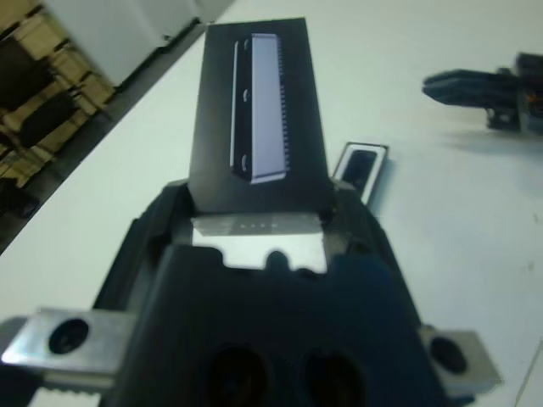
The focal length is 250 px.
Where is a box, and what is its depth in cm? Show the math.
Pixel: (259, 167)
Opposite edges: (195, 132), (320, 123)
Apparent size = √((320 − 195)² + (132 − 123)²) = 125 px
Actual size ≈ 5.4 cm
Depth = focal length × actual size ÷ apparent size = 250 × 5.4 ÷ 125 = 10.8 cm
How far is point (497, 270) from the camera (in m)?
0.212
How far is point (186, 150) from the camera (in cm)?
43.7
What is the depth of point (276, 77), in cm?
11.9
